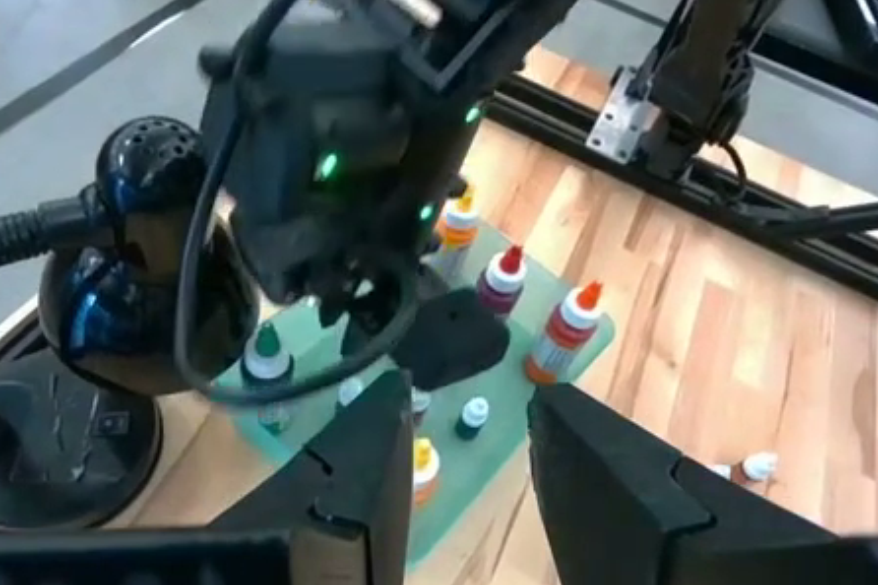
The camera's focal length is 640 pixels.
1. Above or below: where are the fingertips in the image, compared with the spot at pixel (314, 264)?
below
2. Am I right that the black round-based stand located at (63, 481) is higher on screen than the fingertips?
no
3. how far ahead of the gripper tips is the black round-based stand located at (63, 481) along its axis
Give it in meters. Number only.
0.228
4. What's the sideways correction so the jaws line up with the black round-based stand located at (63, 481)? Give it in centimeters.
left: 23.0
